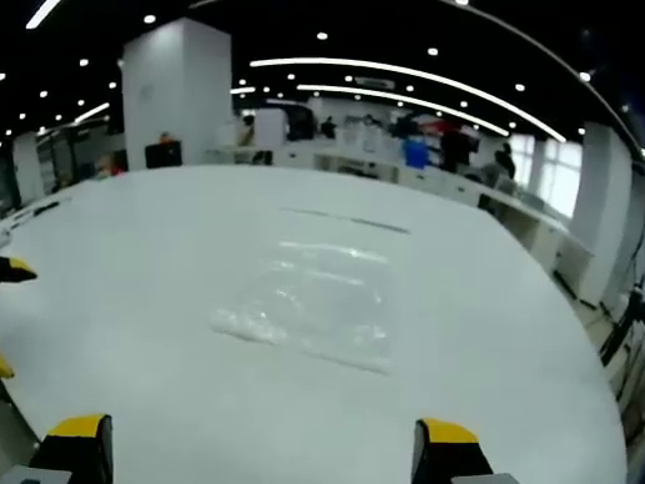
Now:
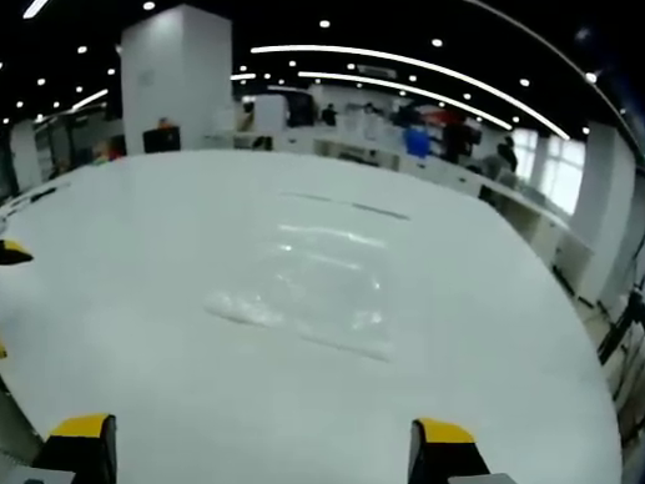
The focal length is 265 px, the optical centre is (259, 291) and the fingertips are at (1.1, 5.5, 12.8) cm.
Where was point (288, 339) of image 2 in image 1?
[291, 356]
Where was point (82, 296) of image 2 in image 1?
[85, 312]
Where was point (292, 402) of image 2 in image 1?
[296, 416]
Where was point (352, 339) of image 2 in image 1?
[354, 354]
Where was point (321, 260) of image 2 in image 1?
[323, 275]
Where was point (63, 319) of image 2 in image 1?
[66, 336]
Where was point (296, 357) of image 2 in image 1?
[300, 372]
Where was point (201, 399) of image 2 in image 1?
[204, 414]
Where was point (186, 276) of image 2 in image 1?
[190, 293]
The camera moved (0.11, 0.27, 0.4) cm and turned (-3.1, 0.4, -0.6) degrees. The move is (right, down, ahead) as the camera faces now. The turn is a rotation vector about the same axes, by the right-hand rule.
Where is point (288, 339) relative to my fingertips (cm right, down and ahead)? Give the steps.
Match in image 1: (291, 356)
Lens distortion: small
Corrected for the turn = (291, 356) rotated by (3.1, -0.4, 0.6) degrees = (288, 341)
Parallax in y = 341 − 339 = 2 px, too small to triangulate
Depth by eye ≈ 22.3 cm
Right of the camera ≈ 2.4 cm
Down from the camera ≈ 4.2 cm
Offset = (right, down, depth) − fingertips = (2.4, 4.2, 22.3) − (1.1, 5.5, 12.8) = (1.3, -1.3, 9.5) cm
Is that point where the fingertips would close? no
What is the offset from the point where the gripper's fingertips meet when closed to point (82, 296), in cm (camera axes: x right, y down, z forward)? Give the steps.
Match in image 1: (85, 312)
Lens distortion: too large to triangulate
Depth by eye ≈ 26.3 cm
Right of the camera ≈ -20.9 cm
Down from the camera ≈ 0.6 cm
Offset = (right, down, depth) − fingertips = (-20.9, 0.6, 26.3) − (1.1, 5.5, 12.8) = (-22.0, -4.9, 13.5) cm
Is that point where the fingertips would close? no
